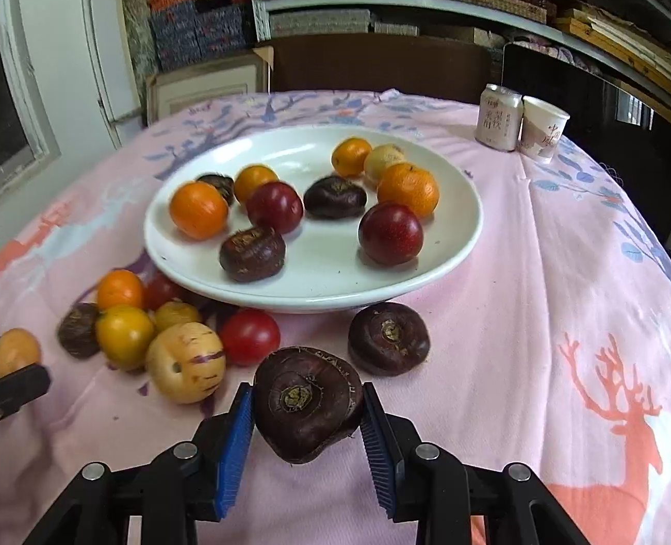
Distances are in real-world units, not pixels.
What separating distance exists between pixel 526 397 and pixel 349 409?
0.346 feet

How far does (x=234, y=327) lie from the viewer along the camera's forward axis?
0.150 meters

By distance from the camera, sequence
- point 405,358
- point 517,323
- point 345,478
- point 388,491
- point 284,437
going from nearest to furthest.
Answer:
point 388,491
point 284,437
point 345,478
point 405,358
point 517,323

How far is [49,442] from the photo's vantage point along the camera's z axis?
0.109m

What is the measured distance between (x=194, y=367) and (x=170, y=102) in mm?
1501

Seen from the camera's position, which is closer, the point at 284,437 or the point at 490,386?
the point at 284,437

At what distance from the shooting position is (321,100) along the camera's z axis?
53.9 centimetres

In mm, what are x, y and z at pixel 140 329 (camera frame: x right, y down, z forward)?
(-105, 29, 146)

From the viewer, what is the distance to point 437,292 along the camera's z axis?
19.6 centimetres

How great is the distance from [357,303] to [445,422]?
7.2cm

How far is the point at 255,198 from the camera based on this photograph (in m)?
0.209

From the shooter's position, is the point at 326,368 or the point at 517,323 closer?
the point at 326,368

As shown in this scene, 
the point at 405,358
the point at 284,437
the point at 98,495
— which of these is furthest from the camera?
the point at 405,358

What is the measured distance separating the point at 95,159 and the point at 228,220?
4.457 feet

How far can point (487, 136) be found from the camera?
1.287ft

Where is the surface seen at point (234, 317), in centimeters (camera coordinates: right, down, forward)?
(-5.1, 2.2, 15.4)

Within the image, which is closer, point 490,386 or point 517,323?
point 490,386

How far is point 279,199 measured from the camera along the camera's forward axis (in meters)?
0.205

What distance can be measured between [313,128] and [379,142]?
0.074m

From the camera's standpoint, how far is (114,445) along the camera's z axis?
4.66 inches

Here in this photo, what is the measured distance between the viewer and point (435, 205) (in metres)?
0.223

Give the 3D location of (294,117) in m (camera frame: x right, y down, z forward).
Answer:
(-0.062, -0.257, 0.478)

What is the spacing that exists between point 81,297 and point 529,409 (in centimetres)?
32.2
